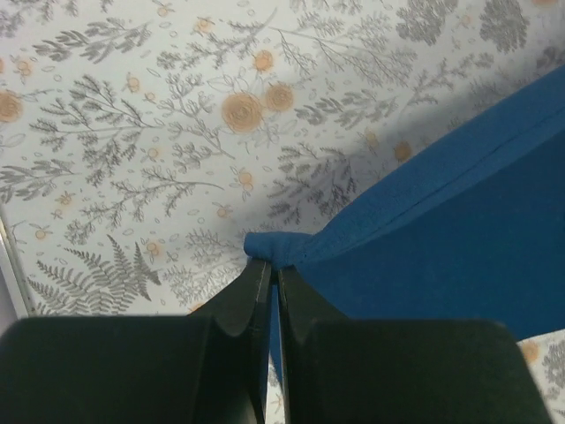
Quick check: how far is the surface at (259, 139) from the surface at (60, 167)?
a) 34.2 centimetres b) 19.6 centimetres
b
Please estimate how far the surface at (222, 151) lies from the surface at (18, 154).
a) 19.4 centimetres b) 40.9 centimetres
a
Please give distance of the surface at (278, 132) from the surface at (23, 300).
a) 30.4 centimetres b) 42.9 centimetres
a
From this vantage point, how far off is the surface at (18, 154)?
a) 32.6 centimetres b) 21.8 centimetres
a
